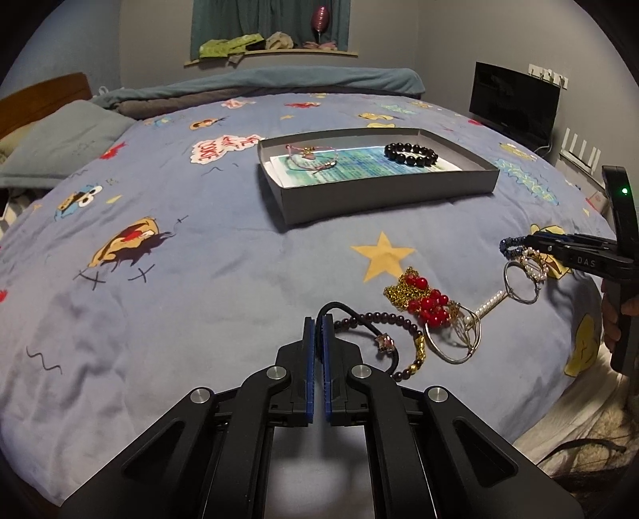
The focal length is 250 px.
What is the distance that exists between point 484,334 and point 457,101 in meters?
2.208

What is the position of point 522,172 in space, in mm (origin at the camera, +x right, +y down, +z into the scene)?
(441, -199, 373)

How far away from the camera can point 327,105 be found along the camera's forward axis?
2.400ft

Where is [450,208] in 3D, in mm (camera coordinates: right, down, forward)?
(144, -61, 240)

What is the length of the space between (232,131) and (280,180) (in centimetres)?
32.9

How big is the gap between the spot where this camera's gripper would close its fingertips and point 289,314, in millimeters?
31

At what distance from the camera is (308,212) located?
0.210 meters

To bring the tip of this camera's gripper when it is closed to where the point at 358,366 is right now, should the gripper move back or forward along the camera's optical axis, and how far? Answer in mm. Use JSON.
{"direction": "back", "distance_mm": 57}

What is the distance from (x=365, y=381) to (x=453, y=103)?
2336 mm

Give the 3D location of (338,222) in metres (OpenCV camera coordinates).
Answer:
(0.016, -0.037, 0.214)

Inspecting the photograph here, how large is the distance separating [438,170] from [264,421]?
1.219 ft

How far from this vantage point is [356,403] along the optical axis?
0.063 metres

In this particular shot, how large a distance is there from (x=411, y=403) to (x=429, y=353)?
0.096 metres

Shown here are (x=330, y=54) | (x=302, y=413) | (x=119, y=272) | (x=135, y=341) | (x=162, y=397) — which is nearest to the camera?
(x=302, y=413)

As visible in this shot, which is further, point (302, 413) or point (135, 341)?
point (135, 341)

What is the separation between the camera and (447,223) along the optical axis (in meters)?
0.222

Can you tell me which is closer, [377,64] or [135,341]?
[135,341]

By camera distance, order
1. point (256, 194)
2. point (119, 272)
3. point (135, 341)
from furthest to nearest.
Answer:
point (256, 194), point (119, 272), point (135, 341)

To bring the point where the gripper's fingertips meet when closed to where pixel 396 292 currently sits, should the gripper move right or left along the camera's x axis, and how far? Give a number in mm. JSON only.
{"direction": "right", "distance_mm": 56}

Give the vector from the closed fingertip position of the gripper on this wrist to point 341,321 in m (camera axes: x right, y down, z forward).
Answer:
(0.014, 0.002, 0.023)

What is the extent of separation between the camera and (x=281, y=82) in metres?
0.957

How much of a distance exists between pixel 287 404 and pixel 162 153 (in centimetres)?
54.8

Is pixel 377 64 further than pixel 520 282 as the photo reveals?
Yes

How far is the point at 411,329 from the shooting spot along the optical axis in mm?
155

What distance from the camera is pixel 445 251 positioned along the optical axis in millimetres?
197

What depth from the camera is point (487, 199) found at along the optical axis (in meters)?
0.258

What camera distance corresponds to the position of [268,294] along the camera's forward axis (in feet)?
0.532
